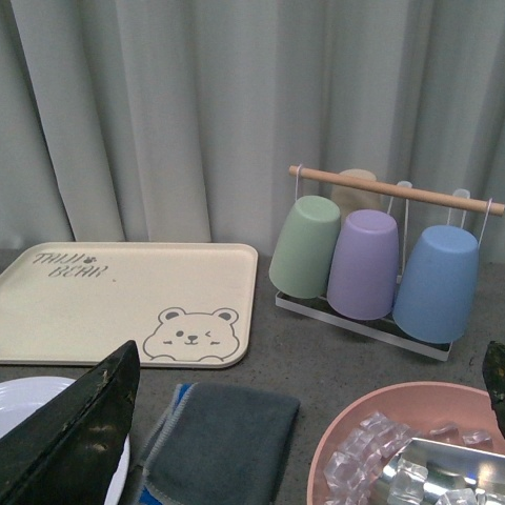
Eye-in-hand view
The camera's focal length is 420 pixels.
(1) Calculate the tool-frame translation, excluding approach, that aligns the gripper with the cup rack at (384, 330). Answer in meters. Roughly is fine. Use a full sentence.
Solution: To center the cup rack at (384, 330) on the tool axis, the gripper moves 0.13 m to the right and 0.26 m down.
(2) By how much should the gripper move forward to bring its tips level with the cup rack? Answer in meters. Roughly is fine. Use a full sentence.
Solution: The along-axis distance from the fingertips to the cup rack works out to 0.32 m.
